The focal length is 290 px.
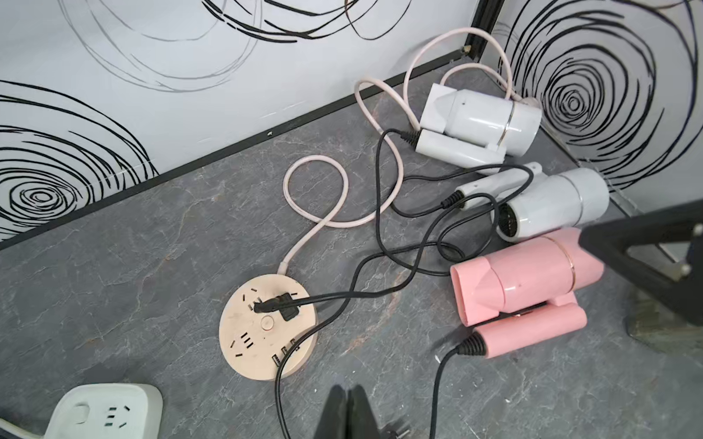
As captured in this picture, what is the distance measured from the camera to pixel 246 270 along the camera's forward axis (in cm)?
38.4

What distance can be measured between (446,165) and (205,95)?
0.37 meters

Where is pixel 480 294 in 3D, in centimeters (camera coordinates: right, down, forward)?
(14.3, 7.9, 32.7)

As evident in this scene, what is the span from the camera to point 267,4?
379 mm

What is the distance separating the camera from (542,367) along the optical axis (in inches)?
13.23

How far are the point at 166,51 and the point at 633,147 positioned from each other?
0.65 metres

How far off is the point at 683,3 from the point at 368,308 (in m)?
0.49

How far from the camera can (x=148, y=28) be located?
338 mm

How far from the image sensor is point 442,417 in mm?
315

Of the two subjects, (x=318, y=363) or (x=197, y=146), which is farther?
(x=197, y=146)

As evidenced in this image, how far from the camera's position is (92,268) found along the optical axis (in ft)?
1.26

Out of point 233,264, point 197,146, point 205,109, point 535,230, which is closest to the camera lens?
point 535,230

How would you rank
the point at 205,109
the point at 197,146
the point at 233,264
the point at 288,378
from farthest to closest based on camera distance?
the point at 197,146 > the point at 205,109 > the point at 233,264 > the point at 288,378

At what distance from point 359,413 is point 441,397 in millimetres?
298

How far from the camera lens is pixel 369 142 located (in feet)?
1.56

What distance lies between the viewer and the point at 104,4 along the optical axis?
12.01 inches

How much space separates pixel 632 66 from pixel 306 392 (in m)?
0.57

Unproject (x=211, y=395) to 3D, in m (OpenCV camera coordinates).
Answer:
(-0.157, 0.185, 0.322)

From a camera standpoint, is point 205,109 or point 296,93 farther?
point 296,93

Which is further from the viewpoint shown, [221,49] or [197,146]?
[197,146]

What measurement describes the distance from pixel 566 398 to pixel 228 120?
56.6cm

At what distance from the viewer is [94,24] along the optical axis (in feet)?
1.03

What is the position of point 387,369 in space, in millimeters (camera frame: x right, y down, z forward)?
(41, 162, 335)
